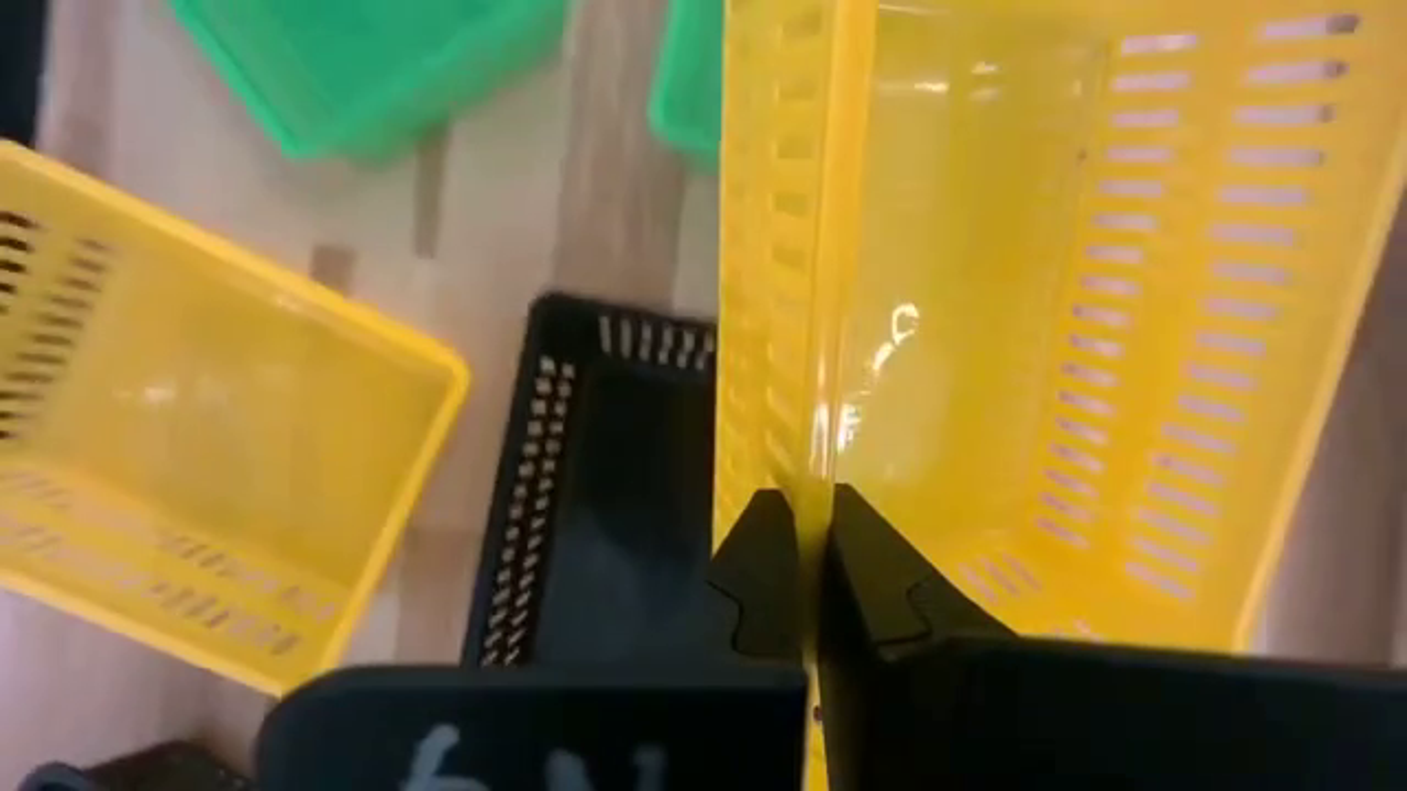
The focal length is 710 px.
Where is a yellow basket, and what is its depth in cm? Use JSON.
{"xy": [227, 409], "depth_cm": 25.9}
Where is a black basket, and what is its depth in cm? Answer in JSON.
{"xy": [594, 563], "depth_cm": 27.0}
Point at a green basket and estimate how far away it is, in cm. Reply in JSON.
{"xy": [687, 91], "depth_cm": 23.2}
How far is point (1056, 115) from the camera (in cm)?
16.3
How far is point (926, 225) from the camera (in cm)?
16.4
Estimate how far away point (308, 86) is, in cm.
25.8
